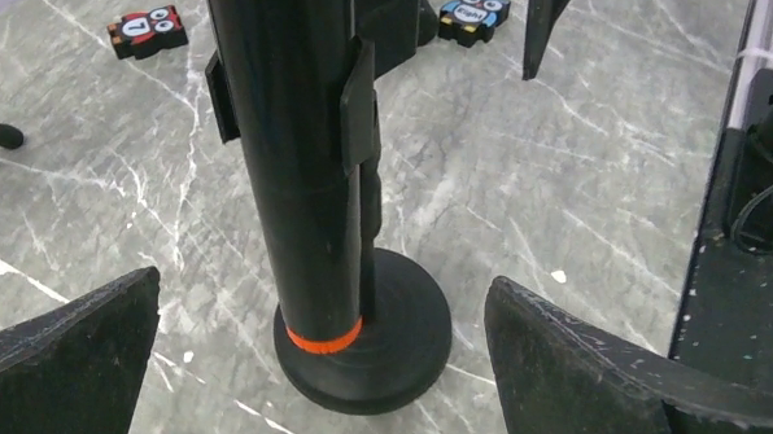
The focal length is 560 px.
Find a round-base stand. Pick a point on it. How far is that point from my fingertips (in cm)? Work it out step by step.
Where the fingertips would meet: pixel (320, 285), depth ≈ 14.9 cm
Round-base stand: pixel (362, 381), depth ≈ 31.7 cm
Ahead = object depth - fingertip depth = 31.7 - 14.9 = 16.8 cm
Right of the fingertips ≈ 1.7 cm
Down from the fingertips ≈ 7.4 cm
Total distance = √(ahead² + right² + down²) = √(16.8² + 1.7² + 7.4²) = 18.4 cm
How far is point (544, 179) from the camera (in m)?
0.424
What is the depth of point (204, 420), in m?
0.321
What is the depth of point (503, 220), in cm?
40.1
